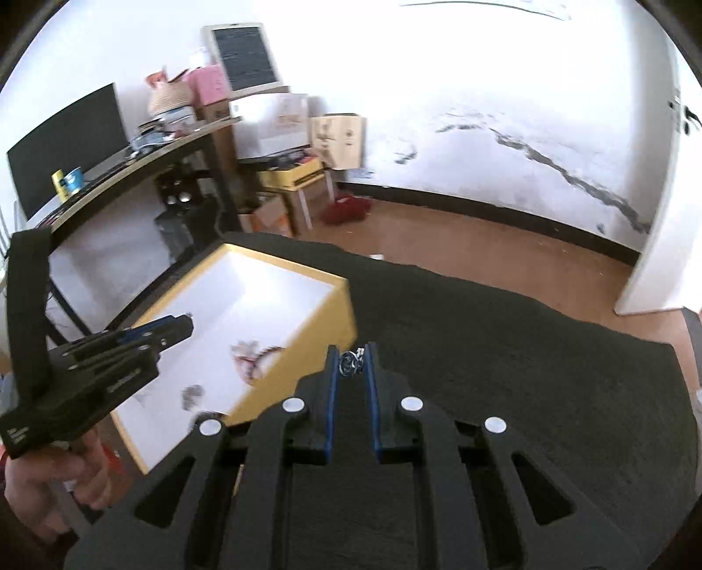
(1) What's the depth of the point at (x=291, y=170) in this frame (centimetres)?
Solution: Approximately 123.5 cm.
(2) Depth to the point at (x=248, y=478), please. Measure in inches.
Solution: It's 1.9 in away.
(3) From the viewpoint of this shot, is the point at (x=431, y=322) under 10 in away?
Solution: no
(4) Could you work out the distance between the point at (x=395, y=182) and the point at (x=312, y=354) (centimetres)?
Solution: The distance is about 152.6 cm.
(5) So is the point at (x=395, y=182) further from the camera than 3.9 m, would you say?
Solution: no
